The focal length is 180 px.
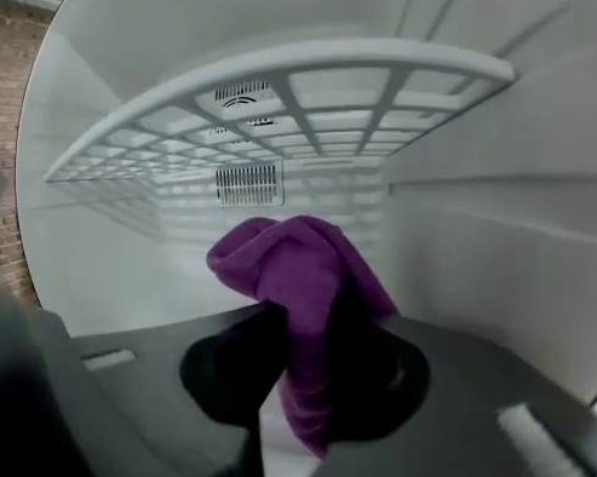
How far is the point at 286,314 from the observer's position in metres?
0.093

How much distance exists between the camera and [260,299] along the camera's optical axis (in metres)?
0.099

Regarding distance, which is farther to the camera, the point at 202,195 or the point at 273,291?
the point at 202,195

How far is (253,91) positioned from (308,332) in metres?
0.227

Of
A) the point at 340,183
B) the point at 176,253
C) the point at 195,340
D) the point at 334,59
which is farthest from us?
the point at 176,253

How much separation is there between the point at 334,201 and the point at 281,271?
0.135 m

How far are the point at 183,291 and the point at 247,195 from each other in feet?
0.684

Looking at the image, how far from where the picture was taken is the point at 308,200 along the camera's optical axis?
0.690ft

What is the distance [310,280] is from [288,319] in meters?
0.024

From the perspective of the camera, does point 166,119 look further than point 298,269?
Yes

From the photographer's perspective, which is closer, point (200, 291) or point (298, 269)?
point (298, 269)

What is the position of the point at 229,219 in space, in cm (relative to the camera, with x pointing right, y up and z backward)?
(-9.5, 2.4, -24.2)

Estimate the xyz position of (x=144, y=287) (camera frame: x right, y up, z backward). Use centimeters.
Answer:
(-24.7, -8.5, -24.7)

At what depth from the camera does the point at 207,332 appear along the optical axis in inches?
2.47

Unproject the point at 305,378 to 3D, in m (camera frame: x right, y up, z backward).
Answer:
(0.004, -0.085, -0.098)

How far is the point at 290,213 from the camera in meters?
0.220

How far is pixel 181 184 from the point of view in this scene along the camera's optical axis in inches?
9.65

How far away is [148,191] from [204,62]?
21.3 cm

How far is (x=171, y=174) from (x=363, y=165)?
280 millimetres

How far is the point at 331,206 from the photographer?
0.205 metres

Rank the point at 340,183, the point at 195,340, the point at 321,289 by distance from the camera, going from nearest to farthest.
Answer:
the point at 195,340 → the point at 321,289 → the point at 340,183

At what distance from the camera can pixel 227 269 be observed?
0.099 metres

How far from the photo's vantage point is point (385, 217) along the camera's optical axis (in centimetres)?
17.6
